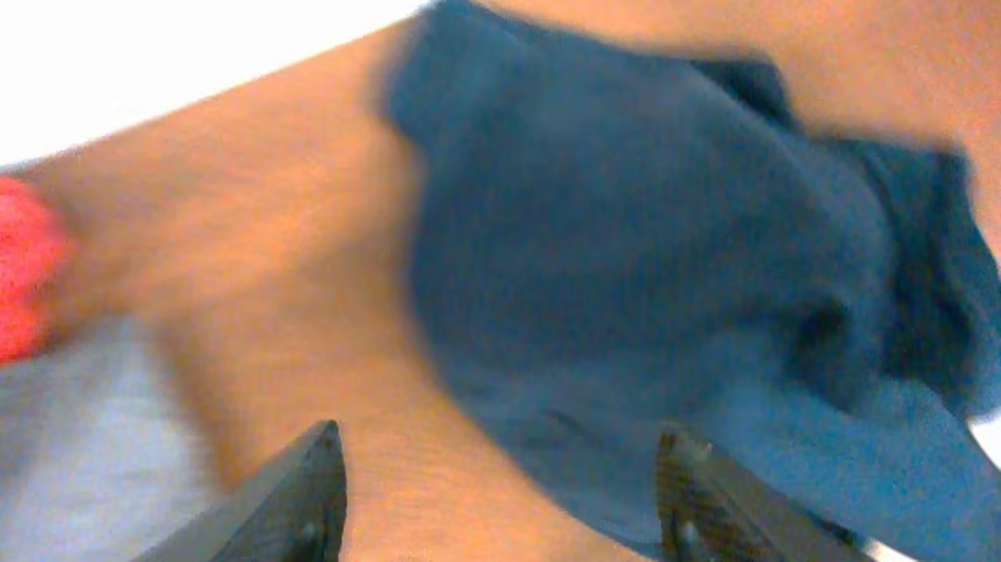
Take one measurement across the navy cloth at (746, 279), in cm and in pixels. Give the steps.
Real size ≈ 32.8 cm
Endpoints: (409, 274), (1000, 284)
Size in the image = sqrt((1000 - 409)^2 + (284 - 274)^2) = 591 px
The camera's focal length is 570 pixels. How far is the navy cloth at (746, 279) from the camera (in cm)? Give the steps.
Depth = focal length * real size / size in the image = 570 * 32.8 / 591 = 31.6 cm
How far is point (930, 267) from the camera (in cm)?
31.2
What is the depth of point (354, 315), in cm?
32.6
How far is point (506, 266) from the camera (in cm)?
32.4
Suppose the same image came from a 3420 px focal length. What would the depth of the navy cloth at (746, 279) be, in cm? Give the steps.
Depth = focal length * real size / size in the image = 3420 * 32.8 / 591 = 189.8 cm
